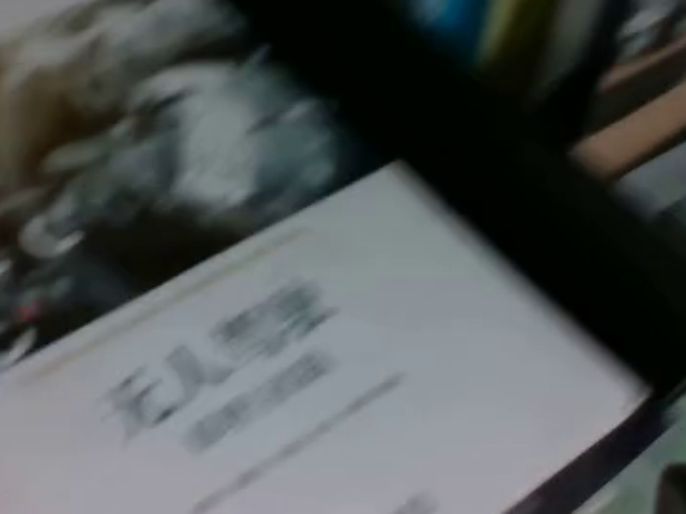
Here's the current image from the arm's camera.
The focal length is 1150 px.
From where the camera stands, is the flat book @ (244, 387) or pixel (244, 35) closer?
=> the flat book @ (244, 387)
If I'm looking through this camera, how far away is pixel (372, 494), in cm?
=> 31.9 cm
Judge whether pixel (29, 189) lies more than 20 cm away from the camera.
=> yes
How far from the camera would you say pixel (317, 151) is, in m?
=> 0.390 m
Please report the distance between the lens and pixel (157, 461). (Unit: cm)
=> 31.1 cm
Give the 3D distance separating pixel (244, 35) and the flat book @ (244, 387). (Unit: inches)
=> 5.7 in
